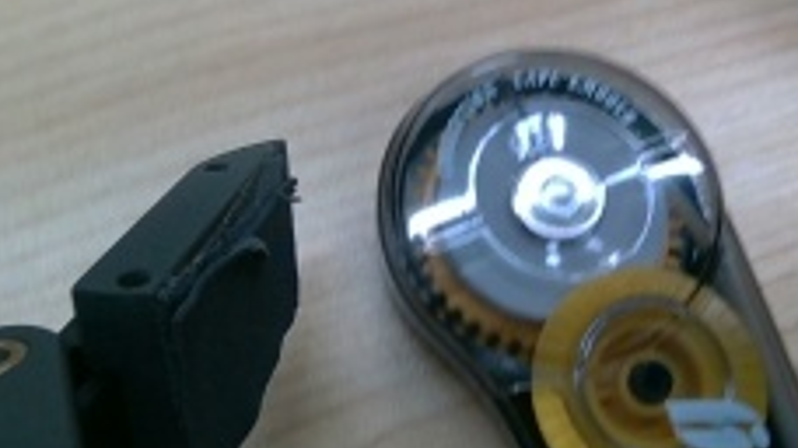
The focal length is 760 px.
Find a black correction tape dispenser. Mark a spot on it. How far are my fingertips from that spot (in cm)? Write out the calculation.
Where the fingertips would meet: at (551, 192), depth ≈ 11.2 cm
Black correction tape dispenser: at (579, 292), depth ≈ 9.0 cm
Ahead = object depth − fingertip depth = 9.0 − 11.2 = -2.2 cm
Right of the fingertips ≈ 0.1 cm
Down from the fingertips ≈ 1.1 cm
Distance = √(ahead² + right² + down²) = √((-2.2)² + 0.1² + 1.1²) = 2.5 cm
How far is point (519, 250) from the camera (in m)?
0.091
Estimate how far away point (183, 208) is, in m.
0.076
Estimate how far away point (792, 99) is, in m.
0.134
